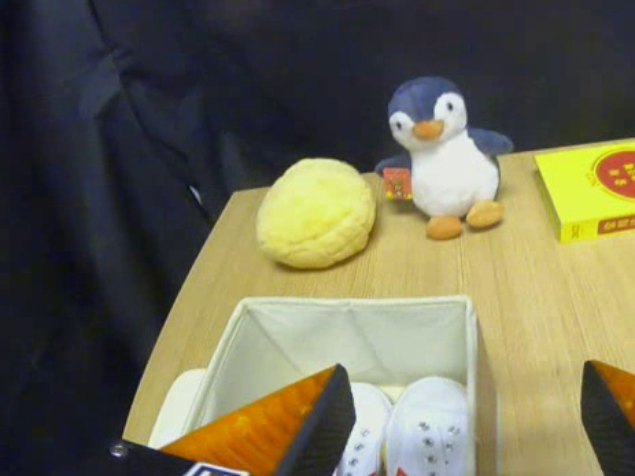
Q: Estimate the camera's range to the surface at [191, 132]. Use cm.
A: 99.5 centimeters
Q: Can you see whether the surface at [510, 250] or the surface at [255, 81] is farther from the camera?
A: the surface at [255, 81]
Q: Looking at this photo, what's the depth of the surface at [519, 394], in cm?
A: 37.8 centimeters
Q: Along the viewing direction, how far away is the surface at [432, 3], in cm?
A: 63.0 centimeters
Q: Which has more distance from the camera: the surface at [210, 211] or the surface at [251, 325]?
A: the surface at [210, 211]
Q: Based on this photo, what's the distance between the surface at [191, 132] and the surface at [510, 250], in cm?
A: 77.0 centimeters
